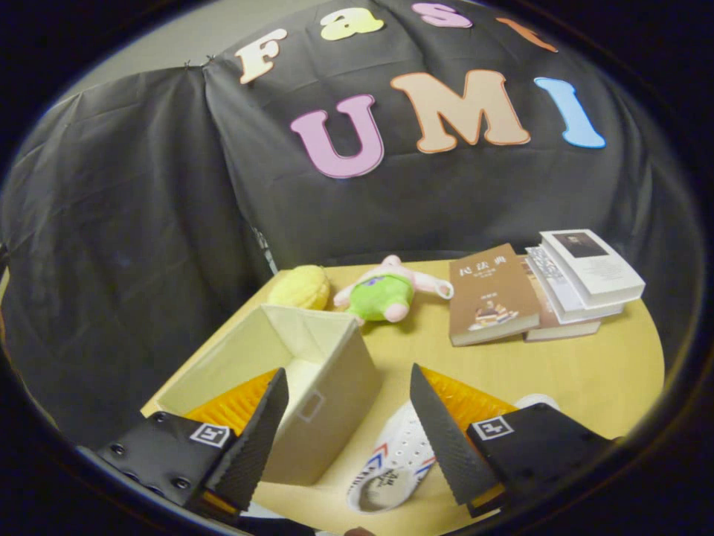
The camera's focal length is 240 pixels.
What is the depth value of point 290,263 in cm? Roughly is fine. Just the number. -> 101
Determine whether point 384,221 or point 498,345 is closer to the camera. -> point 498,345
Which of point 322,410 and point 270,195 is at the greater distance from the camera? -> point 270,195
Is point 513,306 nearer than 61 cm to the camera or not? -> yes
how far away is point 209,421 from the camera in this shot
Use cm. Roughly is fine. Just the number. -> 7
how far point 290,263 from point 322,410
Use cm. Roughly is fine. Just the number. -> 85
